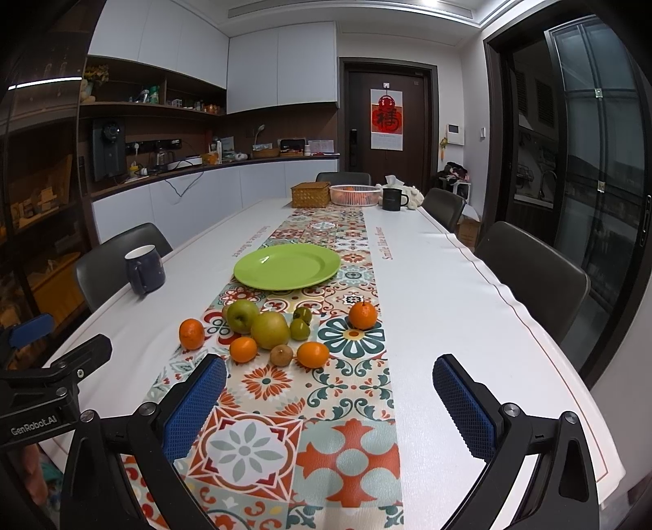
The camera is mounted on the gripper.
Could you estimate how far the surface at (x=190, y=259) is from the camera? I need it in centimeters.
59.8 centimeters

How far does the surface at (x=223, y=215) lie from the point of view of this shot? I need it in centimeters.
180.3 centimeters

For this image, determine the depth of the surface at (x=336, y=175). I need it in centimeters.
154.1 centimeters

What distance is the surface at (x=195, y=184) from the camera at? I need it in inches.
54.9 inches

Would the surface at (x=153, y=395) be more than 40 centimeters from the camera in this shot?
No

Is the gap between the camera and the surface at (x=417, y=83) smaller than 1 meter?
No

